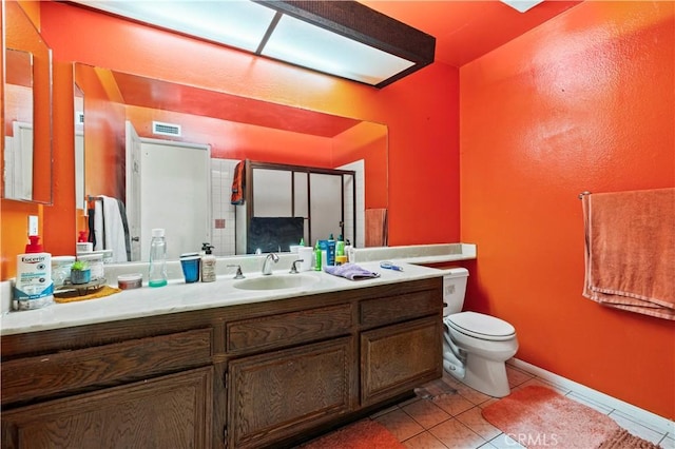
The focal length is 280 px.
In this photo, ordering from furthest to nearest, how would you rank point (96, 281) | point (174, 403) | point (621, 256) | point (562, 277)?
point (562, 277) > point (621, 256) > point (96, 281) > point (174, 403)

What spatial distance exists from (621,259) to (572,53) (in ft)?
4.24

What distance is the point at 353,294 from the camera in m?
1.39

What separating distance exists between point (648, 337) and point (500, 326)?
2.25ft

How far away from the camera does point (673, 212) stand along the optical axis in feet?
4.62

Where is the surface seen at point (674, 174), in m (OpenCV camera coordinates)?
(1.70, -0.25, 1.43)

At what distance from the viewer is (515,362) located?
210 cm

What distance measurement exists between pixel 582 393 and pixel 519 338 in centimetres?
43

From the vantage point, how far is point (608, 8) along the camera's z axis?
5.36 feet

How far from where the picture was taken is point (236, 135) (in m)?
1.75

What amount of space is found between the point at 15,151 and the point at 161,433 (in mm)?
1158

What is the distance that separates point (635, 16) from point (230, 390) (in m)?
2.74

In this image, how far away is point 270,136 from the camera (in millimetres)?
1849

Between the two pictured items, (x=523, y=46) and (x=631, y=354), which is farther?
(x=523, y=46)

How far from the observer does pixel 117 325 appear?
95cm

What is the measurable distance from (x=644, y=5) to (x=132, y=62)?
2683 mm

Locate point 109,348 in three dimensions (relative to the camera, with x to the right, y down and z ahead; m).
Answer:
(-0.74, 0.40, 0.93)

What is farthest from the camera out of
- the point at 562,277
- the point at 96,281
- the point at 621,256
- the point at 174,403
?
the point at 562,277

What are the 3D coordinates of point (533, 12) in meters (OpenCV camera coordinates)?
(1.24, -1.34, 1.80)

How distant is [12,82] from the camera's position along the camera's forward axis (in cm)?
104

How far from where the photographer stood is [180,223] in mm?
1568

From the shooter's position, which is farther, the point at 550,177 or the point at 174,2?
the point at 550,177

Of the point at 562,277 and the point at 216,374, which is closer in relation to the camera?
the point at 216,374
